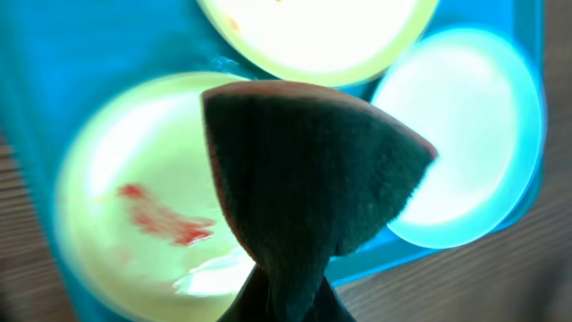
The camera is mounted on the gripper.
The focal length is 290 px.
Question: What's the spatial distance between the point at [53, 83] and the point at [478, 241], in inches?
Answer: 15.5 in

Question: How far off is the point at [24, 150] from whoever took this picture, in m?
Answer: 0.185 m

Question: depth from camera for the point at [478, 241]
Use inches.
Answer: 11.9 in

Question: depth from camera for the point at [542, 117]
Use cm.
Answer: 27.6 cm

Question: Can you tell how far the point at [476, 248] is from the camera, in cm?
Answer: 30.3 cm

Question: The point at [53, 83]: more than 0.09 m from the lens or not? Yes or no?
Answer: yes

